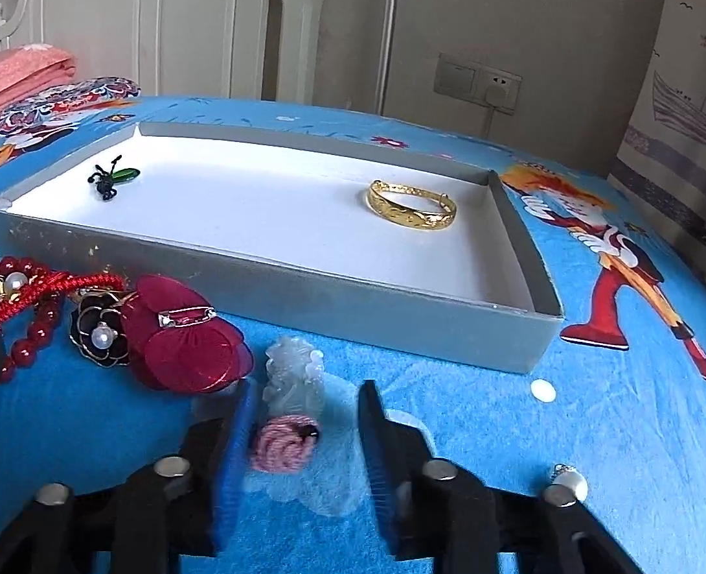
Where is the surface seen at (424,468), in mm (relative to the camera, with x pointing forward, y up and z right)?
(80, -39, 16)

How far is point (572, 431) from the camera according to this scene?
13.8 cm

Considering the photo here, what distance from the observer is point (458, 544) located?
5.6cm

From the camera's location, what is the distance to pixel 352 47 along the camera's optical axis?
2.505 feet

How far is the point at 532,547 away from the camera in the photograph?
0.06 meters

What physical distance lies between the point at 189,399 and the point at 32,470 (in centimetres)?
6.3

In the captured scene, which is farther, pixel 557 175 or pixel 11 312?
pixel 557 175

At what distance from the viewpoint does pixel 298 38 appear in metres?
0.72

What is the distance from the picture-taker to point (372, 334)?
15.9cm

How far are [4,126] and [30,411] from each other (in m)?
0.79

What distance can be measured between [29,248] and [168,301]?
10.9cm

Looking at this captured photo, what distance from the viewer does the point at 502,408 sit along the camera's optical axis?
0.474 feet

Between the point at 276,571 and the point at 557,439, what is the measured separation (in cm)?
11.3

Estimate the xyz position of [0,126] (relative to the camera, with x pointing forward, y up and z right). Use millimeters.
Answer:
(514, 334, -689)

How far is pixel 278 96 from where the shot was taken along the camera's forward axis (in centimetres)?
81.0

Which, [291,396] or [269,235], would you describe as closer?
[291,396]

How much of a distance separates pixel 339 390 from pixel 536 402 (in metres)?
0.08

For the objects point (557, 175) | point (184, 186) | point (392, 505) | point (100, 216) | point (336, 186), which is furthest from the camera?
point (557, 175)

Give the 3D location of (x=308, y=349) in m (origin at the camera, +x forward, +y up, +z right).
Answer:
(0.139, -0.022, -0.015)

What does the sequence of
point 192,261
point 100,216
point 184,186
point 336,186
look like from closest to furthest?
point 192,261, point 100,216, point 184,186, point 336,186

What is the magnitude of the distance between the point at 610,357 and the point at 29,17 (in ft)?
5.96

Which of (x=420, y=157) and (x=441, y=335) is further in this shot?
(x=420, y=157)

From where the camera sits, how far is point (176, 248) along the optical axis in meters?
0.14
